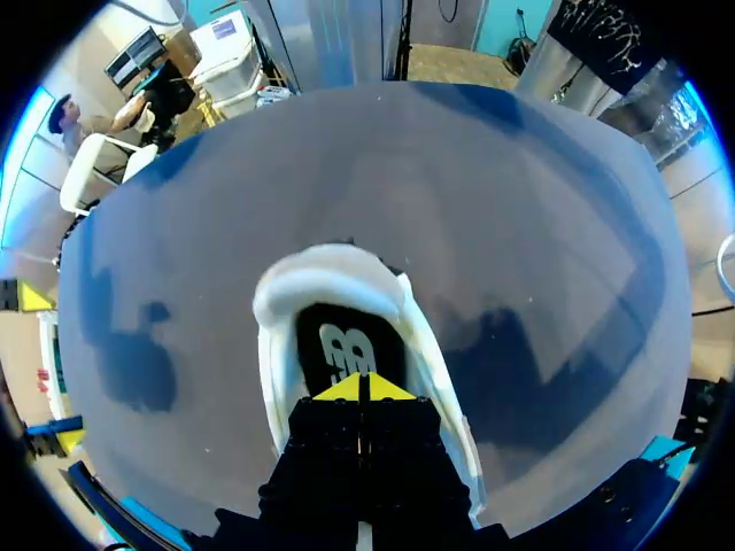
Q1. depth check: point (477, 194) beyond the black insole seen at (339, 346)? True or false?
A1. true

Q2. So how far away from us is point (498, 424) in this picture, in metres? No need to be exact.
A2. 0.16

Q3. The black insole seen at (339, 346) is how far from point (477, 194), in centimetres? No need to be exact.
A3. 18

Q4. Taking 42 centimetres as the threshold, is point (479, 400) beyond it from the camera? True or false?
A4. false

